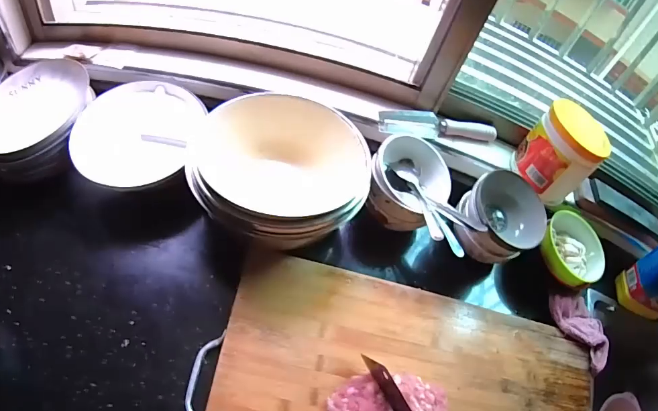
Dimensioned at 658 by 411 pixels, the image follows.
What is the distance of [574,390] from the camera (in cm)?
48.4

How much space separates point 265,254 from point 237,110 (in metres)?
0.21

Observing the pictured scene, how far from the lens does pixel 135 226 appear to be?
53.3 centimetres

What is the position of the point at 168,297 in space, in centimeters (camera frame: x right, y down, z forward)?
(-19.9, 10.9, 47.2)

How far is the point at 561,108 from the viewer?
0.51 metres

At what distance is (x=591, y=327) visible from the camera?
54.2cm

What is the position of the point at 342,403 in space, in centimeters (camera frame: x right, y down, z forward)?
(1.8, 21.9, 41.9)

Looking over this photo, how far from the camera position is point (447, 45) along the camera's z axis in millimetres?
521

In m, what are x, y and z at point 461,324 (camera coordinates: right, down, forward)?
(0.177, 0.151, 0.510)

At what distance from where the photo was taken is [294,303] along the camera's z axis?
0.49 metres

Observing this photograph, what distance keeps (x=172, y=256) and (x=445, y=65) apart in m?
0.46

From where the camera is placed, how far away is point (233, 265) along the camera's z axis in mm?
520

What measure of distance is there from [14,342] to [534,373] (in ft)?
2.34

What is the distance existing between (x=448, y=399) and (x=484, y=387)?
5.9 centimetres

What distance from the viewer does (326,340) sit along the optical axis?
468 mm

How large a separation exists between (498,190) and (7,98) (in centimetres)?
76.7

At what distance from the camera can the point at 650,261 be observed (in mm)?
565
